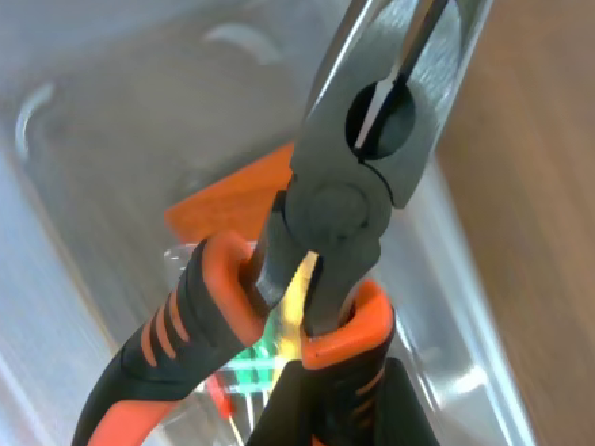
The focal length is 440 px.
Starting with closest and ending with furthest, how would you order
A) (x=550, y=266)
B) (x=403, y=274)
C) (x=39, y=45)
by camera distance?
(x=39, y=45) → (x=403, y=274) → (x=550, y=266)

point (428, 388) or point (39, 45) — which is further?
point (428, 388)

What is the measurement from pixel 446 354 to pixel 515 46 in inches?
8.73

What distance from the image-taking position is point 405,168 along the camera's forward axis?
0.228ft

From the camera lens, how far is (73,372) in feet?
0.840

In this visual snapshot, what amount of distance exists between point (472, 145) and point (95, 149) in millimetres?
236

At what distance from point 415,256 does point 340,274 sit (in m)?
0.227

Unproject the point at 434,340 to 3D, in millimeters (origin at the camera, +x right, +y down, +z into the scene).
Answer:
(94, 81, 294)

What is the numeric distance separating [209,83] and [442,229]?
176 millimetres

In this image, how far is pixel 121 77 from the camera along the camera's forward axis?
253mm

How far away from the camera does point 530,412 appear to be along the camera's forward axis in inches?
12.25

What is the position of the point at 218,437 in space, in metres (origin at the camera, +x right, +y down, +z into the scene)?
(-0.047, 0.130, 0.271)

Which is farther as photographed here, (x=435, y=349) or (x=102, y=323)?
(x=435, y=349)

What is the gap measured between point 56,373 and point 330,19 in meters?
0.262

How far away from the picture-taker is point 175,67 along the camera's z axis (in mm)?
258

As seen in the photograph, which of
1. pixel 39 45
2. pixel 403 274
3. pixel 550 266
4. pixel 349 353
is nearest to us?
pixel 349 353

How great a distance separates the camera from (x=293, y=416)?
6.6 centimetres

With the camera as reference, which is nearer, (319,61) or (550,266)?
(319,61)

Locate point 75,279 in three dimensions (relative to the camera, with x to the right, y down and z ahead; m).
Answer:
(-0.122, 0.032, 0.253)

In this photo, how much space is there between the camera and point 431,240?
29.1 cm

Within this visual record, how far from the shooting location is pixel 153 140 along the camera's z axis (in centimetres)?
25.8

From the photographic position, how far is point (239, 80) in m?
0.264

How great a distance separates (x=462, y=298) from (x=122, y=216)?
0.735 ft
